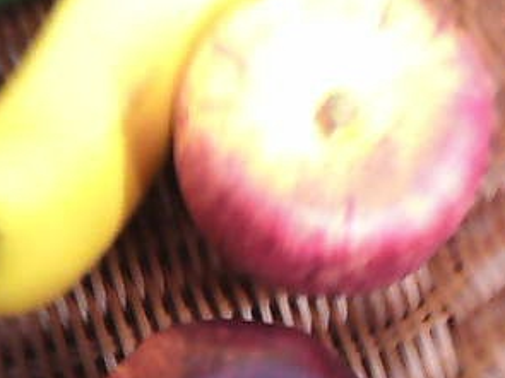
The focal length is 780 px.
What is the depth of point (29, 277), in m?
0.15
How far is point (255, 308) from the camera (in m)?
0.21
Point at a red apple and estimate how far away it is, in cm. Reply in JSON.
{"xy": [336, 112], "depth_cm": 15.7}
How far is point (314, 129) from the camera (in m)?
0.16
